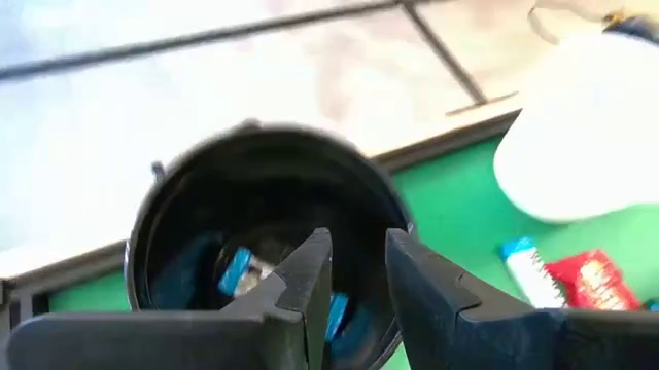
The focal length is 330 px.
**Question:** how much sideways and how much vertical for the gripper to target the red packet located at (587, 271)
In cm, please. Format: JSON Use signs: + is right and up.
**Answer:** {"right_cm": 22.1, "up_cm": -11.8}

**Question:** Give the along-axis distance from the fingertip plane to the red packet located at (587, 271). In cm, please. Format: JSON
**Answer:** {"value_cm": 15.9}

